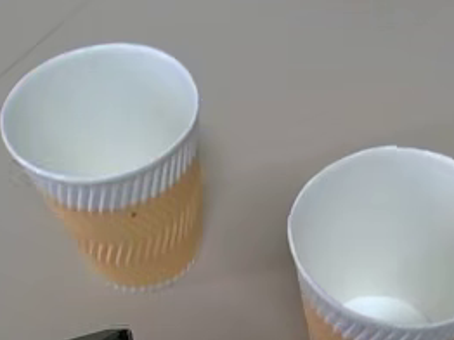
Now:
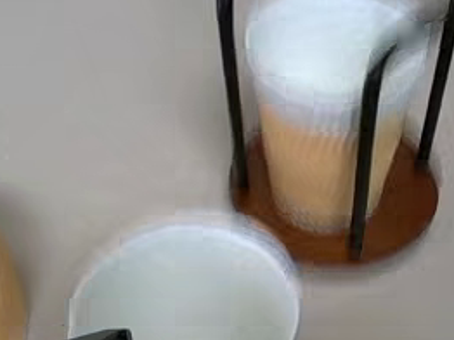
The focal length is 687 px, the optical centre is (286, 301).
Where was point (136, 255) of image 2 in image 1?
[352, 175]
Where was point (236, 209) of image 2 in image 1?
hidden
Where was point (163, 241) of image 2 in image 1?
[380, 164]
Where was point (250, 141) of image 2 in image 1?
hidden
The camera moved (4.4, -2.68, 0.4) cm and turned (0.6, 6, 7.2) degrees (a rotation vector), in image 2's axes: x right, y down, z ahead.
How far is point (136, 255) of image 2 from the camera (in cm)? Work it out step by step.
Match in image 1: (352, 175)
Lens distortion: small
With the camera's turn undone = (352, 175) rotated by (-0.6, -6, -7.2) degrees = (264, 180)
Shift in x = 264 - 136 = 128 px
Pixels from centre = 264 - 286 = -22 px
Depth = (focal length * move right - pixels from centre * move ahead) / shift = (687 * 4.4 - (-22) * 0.4) / 128 = (3022.8 - (-8.8)) / 128 = 3031.6 / 128 = 23.7 cm
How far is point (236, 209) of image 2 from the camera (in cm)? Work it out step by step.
Match in image 1: hidden, so can't triangulate
Estimated depth ≈ 33.8 cm
